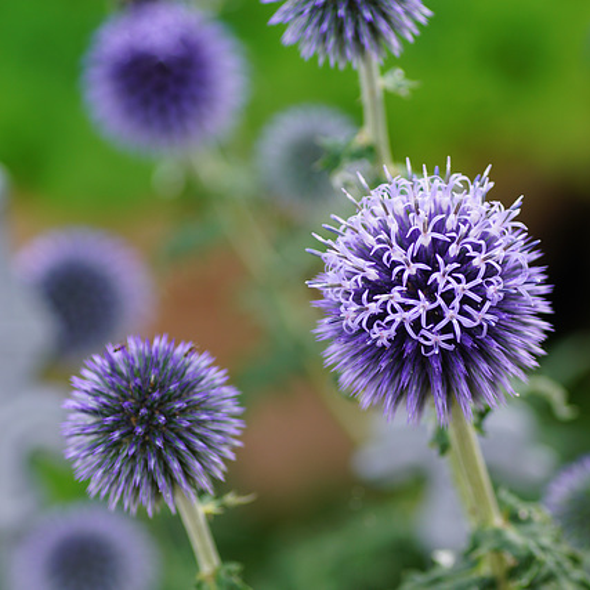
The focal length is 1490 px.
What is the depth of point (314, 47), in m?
0.294
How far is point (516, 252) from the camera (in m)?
0.259
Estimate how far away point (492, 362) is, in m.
0.268
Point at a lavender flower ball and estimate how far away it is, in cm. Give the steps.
Pixel: (430, 296)
Opposite edges: (413, 420), (446, 172)
Apparent span = sqrt((446 - 413)**2 + (420 - 172)**2) = 250 px
True span ~ 4.4 cm
Distance from the camera = focal length * true span / apparent span = 1490 * 4.4 / 250 = 26.2 cm
